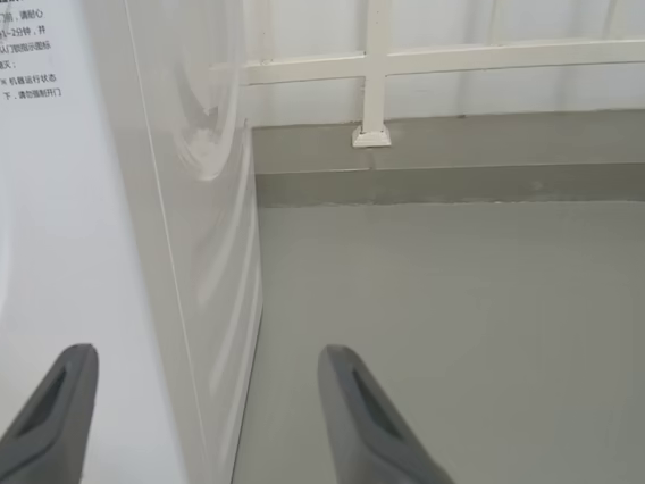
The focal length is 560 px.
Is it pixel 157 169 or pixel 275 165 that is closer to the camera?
pixel 157 169

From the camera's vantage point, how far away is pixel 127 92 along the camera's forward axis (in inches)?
9.92

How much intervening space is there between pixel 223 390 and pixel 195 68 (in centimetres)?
27.3

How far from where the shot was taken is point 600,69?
1095mm

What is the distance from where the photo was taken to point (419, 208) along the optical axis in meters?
1.00

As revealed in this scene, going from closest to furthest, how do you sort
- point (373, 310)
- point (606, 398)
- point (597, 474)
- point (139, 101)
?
1. point (139, 101)
2. point (597, 474)
3. point (606, 398)
4. point (373, 310)

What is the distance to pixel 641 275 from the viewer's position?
2.727ft

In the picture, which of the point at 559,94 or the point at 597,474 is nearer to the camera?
the point at 597,474

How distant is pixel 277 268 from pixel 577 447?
16.93 inches

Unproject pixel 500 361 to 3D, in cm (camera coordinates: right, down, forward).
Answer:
(19.8, 13.9, 69.2)

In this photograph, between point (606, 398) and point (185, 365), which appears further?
point (606, 398)

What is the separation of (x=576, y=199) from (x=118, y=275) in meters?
0.89

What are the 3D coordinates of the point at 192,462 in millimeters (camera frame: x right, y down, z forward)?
(-90, 157, 377)

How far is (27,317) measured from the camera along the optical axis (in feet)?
0.95

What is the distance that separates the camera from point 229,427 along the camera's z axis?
1.701 feet

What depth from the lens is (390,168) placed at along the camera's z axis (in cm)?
97.2

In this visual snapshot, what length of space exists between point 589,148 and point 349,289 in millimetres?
495

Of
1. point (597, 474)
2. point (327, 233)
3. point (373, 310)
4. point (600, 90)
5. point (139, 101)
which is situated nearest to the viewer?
point (139, 101)

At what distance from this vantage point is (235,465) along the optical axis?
0.55 m

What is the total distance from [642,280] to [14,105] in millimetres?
815

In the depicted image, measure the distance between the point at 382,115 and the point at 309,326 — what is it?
0.44 metres

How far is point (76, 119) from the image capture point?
0.752 ft

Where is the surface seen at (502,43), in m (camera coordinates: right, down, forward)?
(0.282, -0.320, 0.997)
